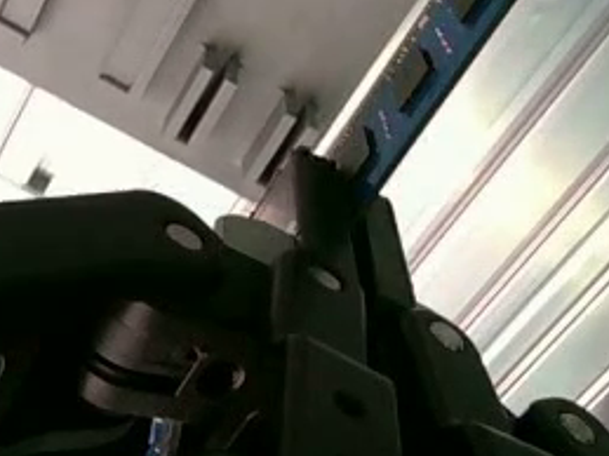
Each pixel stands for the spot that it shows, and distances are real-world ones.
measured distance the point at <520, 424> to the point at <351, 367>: 35 millimetres
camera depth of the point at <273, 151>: 361 millimetres
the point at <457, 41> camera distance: 158 millimetres
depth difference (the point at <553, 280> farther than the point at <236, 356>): 310 millimetres
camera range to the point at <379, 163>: 162 millimetres
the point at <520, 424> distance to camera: 127 millimetres
